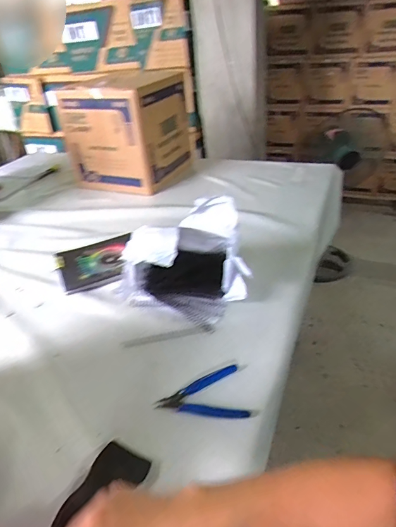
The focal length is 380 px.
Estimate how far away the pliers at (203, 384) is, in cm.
50.7
